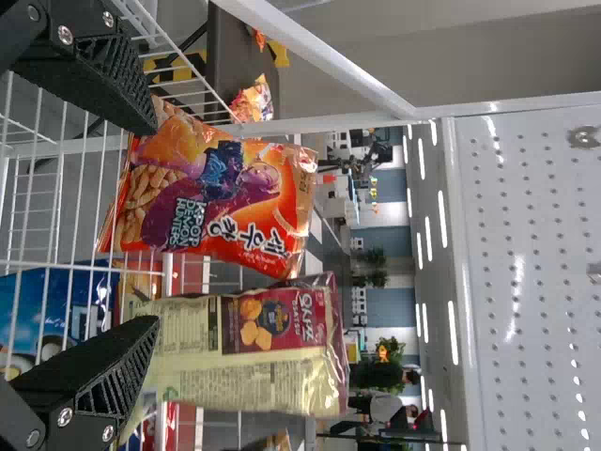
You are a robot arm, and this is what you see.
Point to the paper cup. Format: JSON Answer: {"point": null}
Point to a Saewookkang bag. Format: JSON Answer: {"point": [221, 194]}
